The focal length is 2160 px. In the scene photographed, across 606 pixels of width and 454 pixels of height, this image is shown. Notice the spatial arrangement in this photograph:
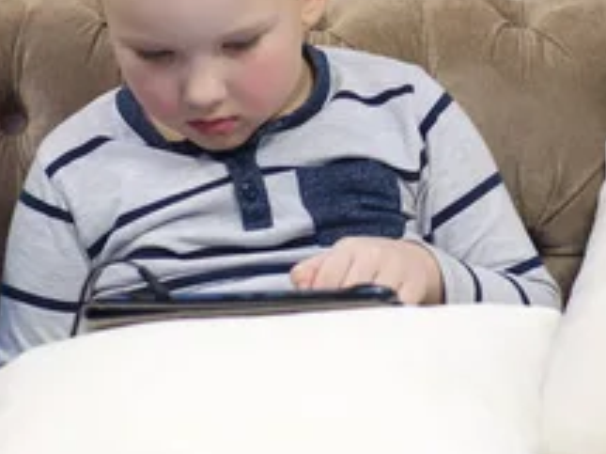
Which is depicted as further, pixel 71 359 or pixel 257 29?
pixel 257 29

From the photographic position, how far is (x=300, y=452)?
1.31 m

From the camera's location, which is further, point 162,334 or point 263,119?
point 263,119

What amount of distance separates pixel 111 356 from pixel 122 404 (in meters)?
0.06

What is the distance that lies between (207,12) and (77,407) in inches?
16.8

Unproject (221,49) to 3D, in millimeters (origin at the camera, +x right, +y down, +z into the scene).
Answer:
(-64, -139, 1700)

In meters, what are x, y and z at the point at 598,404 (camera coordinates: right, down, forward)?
(0.23, 0.14, 1.65)

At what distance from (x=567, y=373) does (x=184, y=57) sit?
39 cm

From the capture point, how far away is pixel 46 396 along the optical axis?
139cm

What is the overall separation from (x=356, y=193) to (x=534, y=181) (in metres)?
0.19

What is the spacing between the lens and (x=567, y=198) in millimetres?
1923

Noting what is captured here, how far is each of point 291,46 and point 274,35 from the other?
29 mm

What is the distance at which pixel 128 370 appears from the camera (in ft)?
4.51

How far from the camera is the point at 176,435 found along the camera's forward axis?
1.32 meters

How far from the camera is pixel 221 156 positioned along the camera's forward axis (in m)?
1.82

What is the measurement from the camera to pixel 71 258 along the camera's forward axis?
184 cm

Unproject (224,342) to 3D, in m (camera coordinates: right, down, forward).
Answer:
(-0.05, 0.07, 1.39)

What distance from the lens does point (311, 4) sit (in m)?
1.81

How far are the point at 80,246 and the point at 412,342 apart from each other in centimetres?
51

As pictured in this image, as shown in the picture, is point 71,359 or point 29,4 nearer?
point 71,359

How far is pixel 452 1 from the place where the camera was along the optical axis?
197 centimetres
